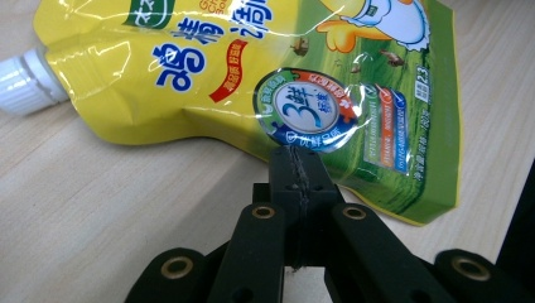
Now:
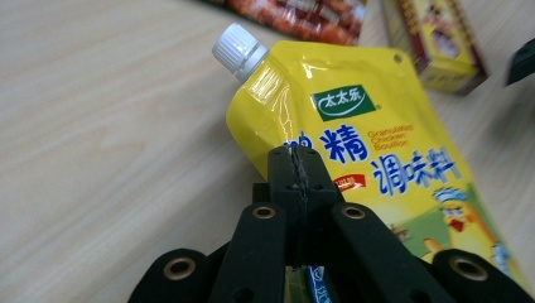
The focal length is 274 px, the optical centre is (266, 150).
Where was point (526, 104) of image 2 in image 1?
out of view
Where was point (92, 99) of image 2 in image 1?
out of view
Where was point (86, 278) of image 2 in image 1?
[22, 138]
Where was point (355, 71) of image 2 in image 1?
out of view
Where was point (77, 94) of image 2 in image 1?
out of view
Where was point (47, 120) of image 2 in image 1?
out of view
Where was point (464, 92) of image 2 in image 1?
out of view
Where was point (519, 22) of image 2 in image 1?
out of view
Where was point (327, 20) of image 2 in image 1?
out of view
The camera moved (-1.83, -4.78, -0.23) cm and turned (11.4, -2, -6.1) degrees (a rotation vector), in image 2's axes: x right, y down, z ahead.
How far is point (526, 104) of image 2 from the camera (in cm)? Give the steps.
Same point in image 1: out of view, so can't triangulate
Estimated depth: about 22.3 cm
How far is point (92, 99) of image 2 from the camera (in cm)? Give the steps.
Same point in image 1: out of view, so can't triangulate
Estimated depth: about 15.8 cm
